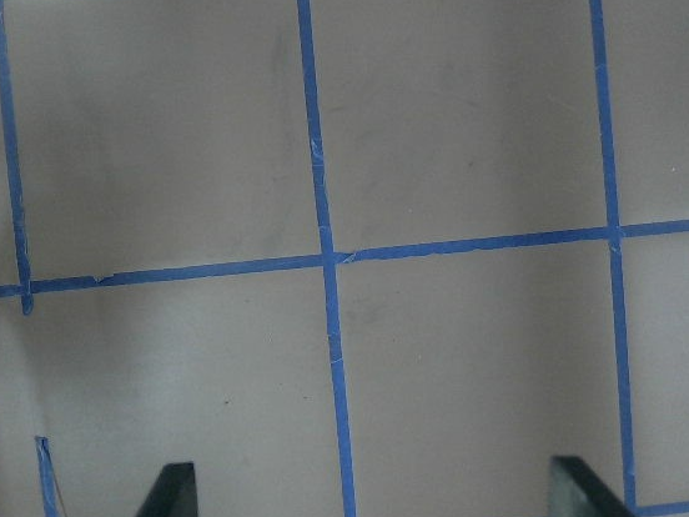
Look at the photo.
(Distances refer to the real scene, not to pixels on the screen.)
The Euclidean distance from pixel (558, 336) to pixel (368, 114) measures 24.4 centimetres.
The Euclidean distance from pixel (130, 503) to pixel (320, 274) measures 24.8 centimetres.
The Euclidean distance from pixel (415, 91) to pixel (209, 63) measures 16.8 centimetres.
